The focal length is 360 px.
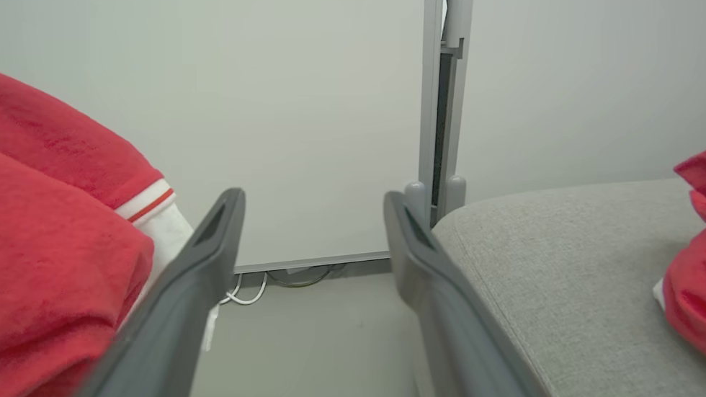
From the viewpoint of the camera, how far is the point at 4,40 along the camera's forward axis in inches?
18.73

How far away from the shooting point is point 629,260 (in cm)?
30.5

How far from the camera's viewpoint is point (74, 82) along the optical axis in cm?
52.2

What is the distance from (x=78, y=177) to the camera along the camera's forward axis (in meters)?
0.163

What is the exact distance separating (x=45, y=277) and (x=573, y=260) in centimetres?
36.1

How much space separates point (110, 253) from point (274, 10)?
0.489 meters

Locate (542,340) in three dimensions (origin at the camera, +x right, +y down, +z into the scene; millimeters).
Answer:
(135, 101, 265)

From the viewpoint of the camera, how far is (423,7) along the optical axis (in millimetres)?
553

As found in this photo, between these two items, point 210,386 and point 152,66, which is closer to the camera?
point 152,66

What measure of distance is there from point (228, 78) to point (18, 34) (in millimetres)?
335

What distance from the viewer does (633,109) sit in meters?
0.697

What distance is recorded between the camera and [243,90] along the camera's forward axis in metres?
0.572

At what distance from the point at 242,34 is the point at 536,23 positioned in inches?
19.02

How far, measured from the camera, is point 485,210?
1.387 ft

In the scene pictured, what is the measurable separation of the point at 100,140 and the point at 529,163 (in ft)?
2.412

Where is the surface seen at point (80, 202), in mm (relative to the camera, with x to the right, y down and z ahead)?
(-122, 2, 145)

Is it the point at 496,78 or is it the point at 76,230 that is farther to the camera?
the point at 496,78

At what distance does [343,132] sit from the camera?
2.075ft

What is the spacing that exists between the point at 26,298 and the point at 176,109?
529mm

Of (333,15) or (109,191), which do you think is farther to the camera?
(333,15)

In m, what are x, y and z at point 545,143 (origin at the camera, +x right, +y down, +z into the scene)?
(0.371, -0.107, 0.709)

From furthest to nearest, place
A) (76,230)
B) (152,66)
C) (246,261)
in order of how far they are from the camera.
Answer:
(246,261)
(152,66)
(76,230)

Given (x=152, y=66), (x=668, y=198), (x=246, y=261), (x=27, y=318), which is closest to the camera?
(x=27, y=318)
